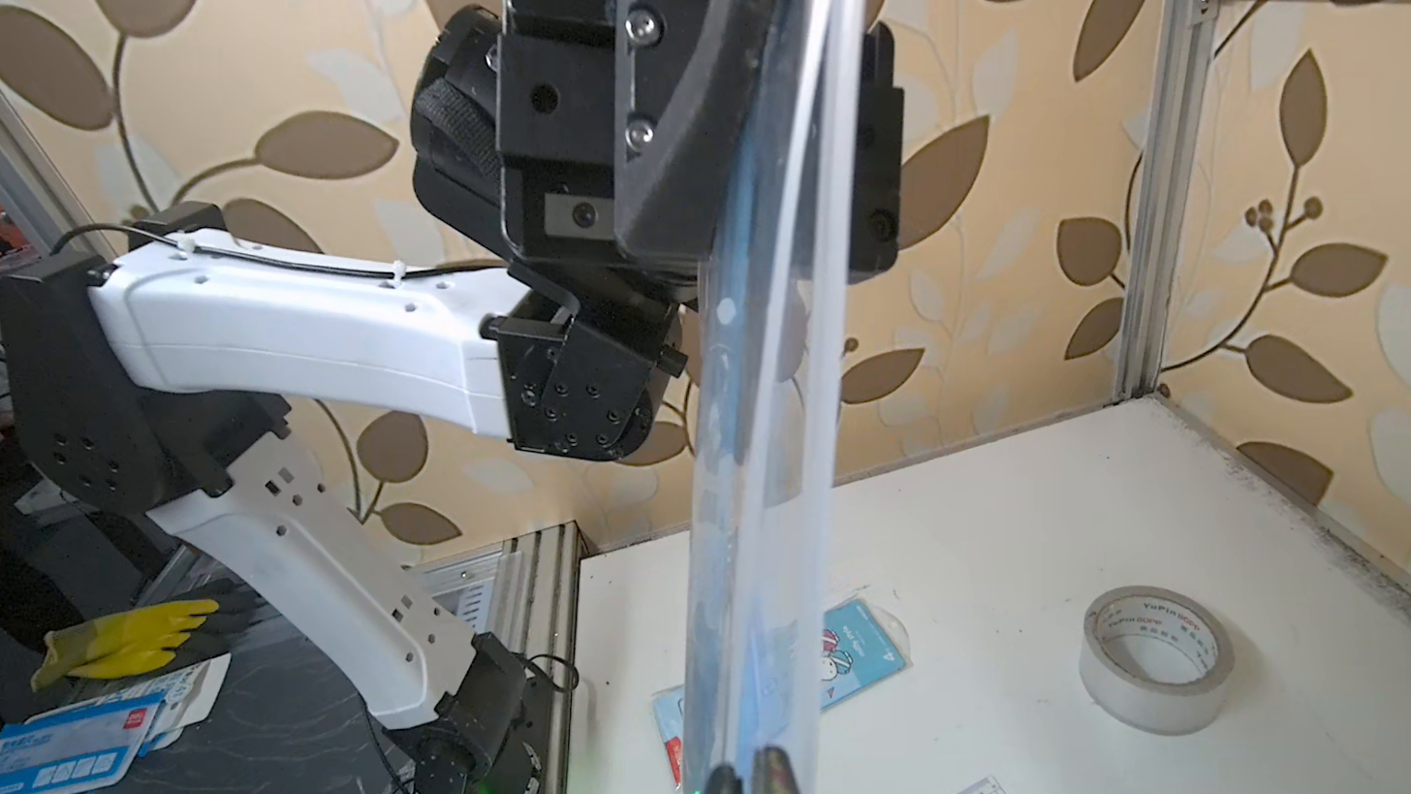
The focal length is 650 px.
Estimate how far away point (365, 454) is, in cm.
73.7
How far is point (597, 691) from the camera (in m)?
0.619
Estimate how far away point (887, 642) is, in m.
0.588
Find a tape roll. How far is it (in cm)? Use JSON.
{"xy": [1155, 645], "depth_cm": 51.8}
